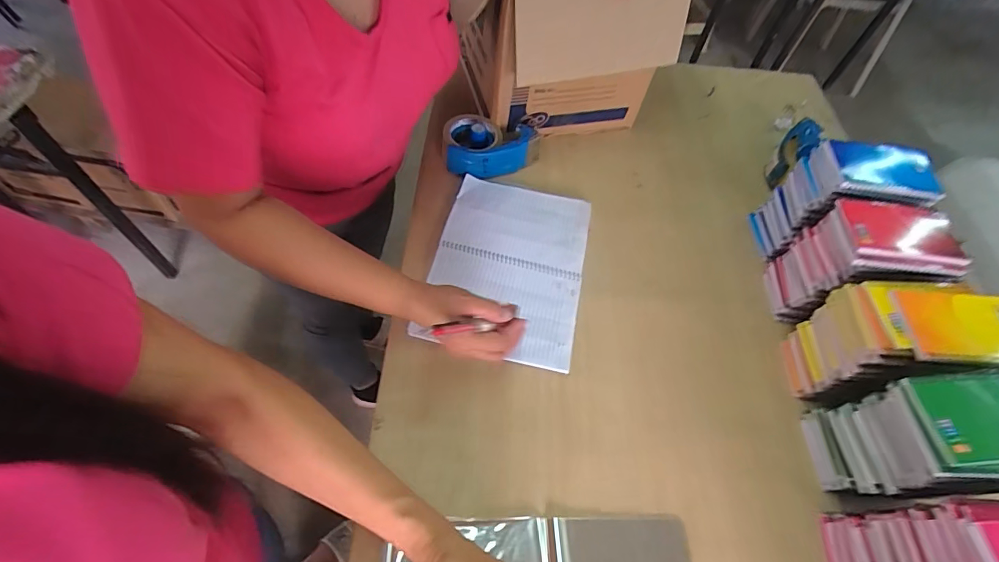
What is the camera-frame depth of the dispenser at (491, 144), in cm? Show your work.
Edges: (445, 141), (537, 155)
True size across the view: about 15.4 cm
Size in pixels = sqrt((537 - 445)^2 + (155 - 141)^2) = 93 px
Focal length: about 450 px
Distance = focal length * true size / size in pixels = 450 * 15.4 / 93 = 74.5 cm
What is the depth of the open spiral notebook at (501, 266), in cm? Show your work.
Edges: (549, 193), (513, 362)
True size across the view: about 25.3 cm
Size in pixels = sqrt((549 - 513)^2 + (362 - 193)^2) = 173 px
Distance = focal length * true size / size in pixels = 450 * 25.3 / 173 = 65.8 cm
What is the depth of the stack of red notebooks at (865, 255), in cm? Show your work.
Edges: (763, 279), (950, 229)
True size across the view: about 26.1 cm
Size in pixels = sqrt((950 - 763)^2 + (279 - 229)^2) = 194 px
Distance = focal length * true size / size in pixels = 450 * 26.1 / 194 = 60.5 cm
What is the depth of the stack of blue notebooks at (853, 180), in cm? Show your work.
Edges: (748, 219), (930, 160)
True size across the view: about 28.1 cm
Size in pixels = sqrt((930 - 748)^2 + (219 - 160)^2) = 191 px
Distance = focal length * true size / size in pixels = 450 * 28.1 / 191 = 66.2 cm
